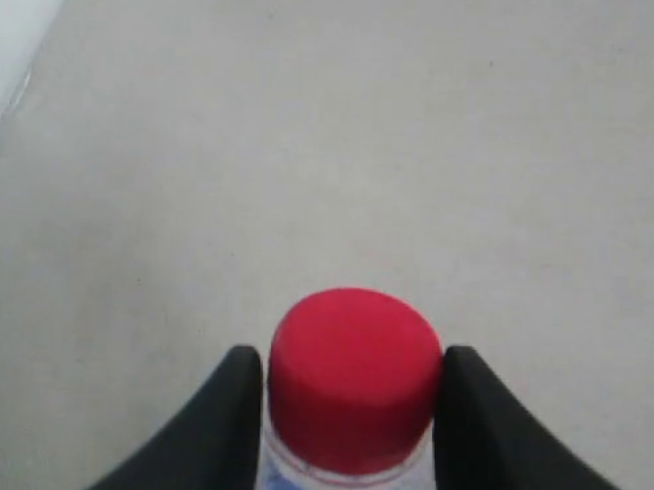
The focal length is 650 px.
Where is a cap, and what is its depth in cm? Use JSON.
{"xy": [356, 357], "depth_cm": 11.0}
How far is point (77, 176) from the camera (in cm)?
66.0
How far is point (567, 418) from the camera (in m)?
0.267
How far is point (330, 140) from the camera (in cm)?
43.0
